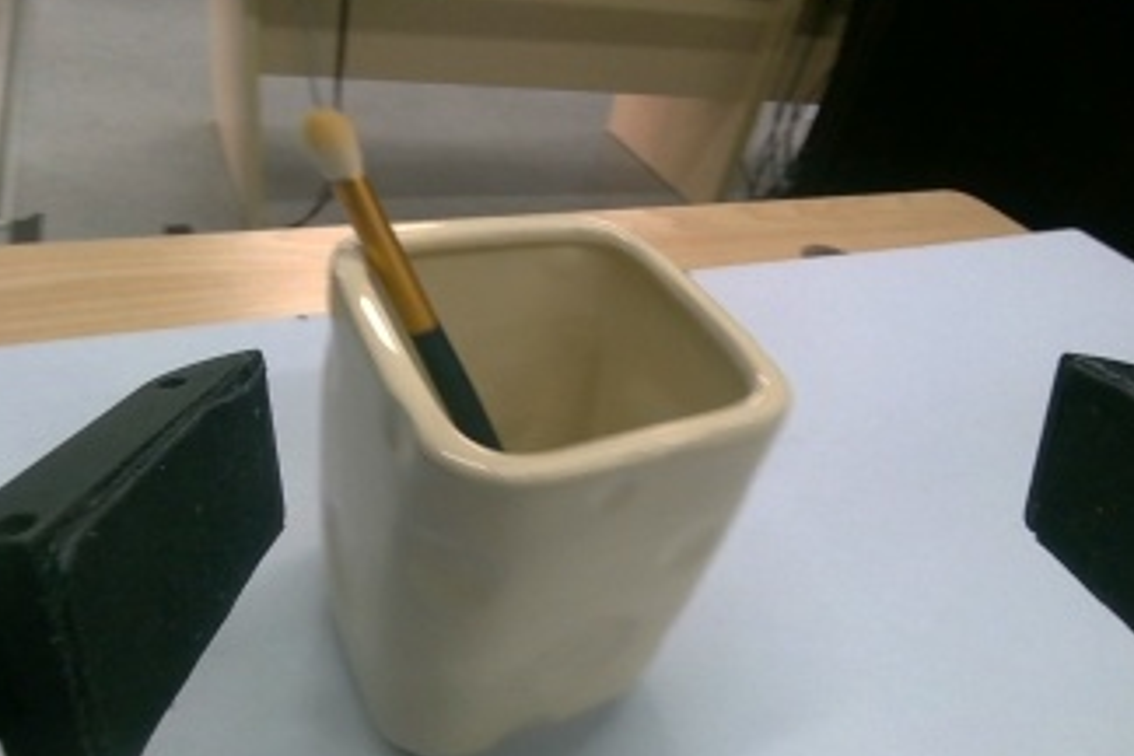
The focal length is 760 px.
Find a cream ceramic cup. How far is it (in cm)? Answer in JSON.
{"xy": [519, 554], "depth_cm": 13.5}
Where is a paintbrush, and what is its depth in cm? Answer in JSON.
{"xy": [442, 358], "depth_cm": 15.8}
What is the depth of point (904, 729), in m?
0.228
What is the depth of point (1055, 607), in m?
0.280
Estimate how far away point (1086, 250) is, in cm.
56.1
